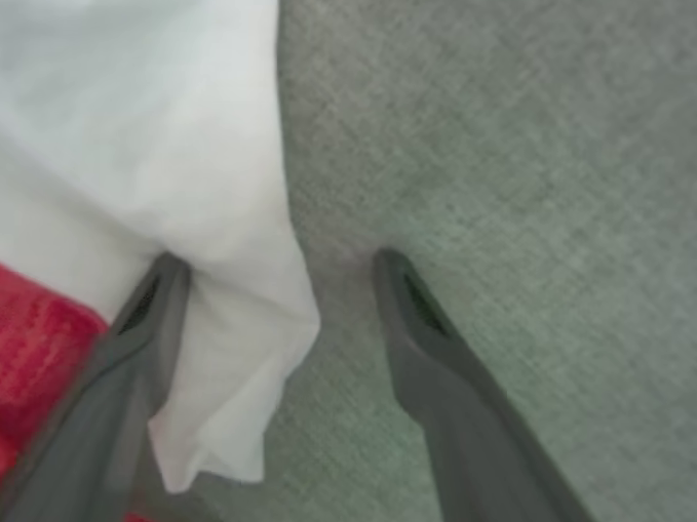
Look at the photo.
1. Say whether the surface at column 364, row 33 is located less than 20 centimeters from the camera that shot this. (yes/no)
Yes
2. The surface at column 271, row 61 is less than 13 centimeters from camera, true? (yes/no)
Yes
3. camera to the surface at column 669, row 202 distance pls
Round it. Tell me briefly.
9 centimeters.
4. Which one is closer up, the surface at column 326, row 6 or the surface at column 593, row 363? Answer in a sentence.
Pretty sure it's the surface at column 326, row 6.
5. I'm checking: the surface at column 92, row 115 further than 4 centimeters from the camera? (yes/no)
Yes
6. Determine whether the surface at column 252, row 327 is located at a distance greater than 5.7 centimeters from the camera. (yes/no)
Yes
